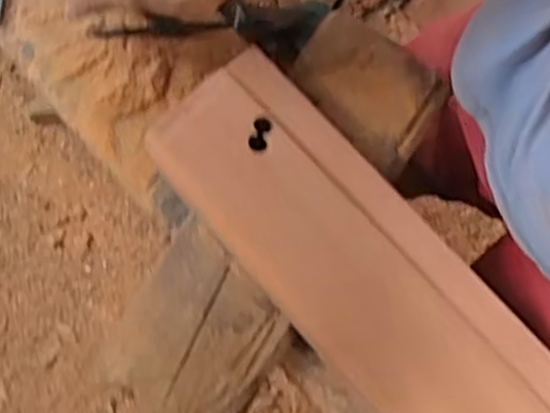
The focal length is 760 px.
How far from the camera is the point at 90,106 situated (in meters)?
0.68

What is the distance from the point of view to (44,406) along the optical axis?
901mm

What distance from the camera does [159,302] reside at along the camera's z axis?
24.93 inches

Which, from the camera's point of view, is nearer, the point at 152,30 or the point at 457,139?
the point at 152,30

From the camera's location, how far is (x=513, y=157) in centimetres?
58.5

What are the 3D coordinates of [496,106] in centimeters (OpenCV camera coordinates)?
(16.4, -7.7, 59.6)

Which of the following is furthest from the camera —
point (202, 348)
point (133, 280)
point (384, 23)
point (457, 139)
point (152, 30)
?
point (384, 23)

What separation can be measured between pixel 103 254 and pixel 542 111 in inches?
23.71

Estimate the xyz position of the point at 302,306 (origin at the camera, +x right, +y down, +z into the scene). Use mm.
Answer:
(19, 77, 614)

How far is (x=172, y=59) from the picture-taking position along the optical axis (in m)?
0.70

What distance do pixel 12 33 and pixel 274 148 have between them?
0.28 metres

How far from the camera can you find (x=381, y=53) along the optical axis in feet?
2.29

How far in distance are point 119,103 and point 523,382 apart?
405 millimetres

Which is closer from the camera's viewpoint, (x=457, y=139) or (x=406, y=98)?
(x=406, y=98)

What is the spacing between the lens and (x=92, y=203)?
1016mm

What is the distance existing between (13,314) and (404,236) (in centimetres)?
53.9

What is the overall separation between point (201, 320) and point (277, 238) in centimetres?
9.6

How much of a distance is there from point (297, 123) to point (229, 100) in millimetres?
60

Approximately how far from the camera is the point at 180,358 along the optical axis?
63.4cm

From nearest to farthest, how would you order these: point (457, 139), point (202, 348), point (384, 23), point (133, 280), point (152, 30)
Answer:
point (202, 348) < point (152, 30) < point (457, 139) < point (133, 280) < point (384, 23)

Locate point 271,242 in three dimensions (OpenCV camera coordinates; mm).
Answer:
(-5, 28, 613)

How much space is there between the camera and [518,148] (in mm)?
576
